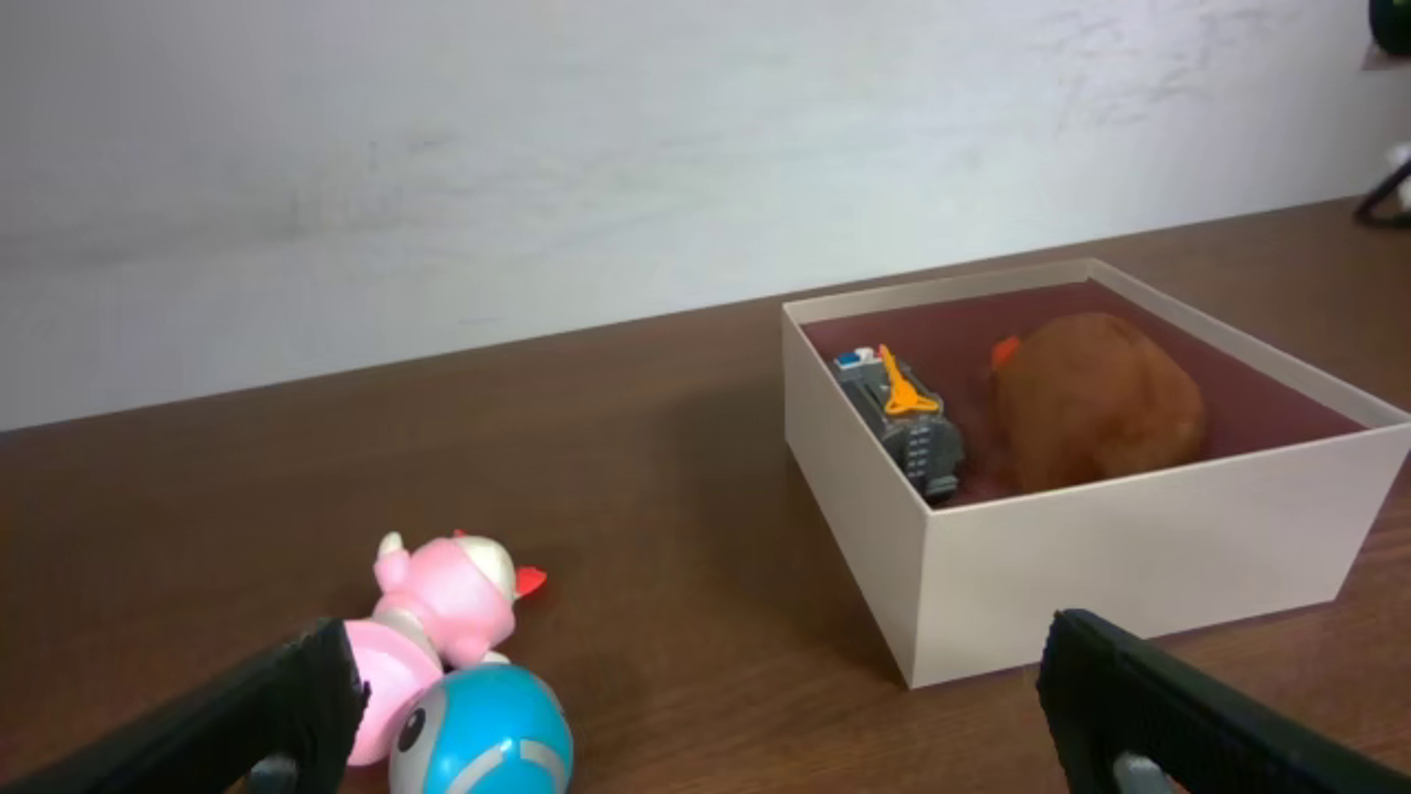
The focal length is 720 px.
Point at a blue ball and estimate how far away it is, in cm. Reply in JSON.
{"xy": [481, 739], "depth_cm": 22.0}
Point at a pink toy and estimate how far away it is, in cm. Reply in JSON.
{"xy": [453, 585], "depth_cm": 30.4}
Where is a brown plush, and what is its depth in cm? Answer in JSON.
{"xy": [1099, 406], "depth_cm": 33.1}
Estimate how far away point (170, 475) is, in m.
0.48
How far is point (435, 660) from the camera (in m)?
0.28
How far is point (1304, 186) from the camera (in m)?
0.74
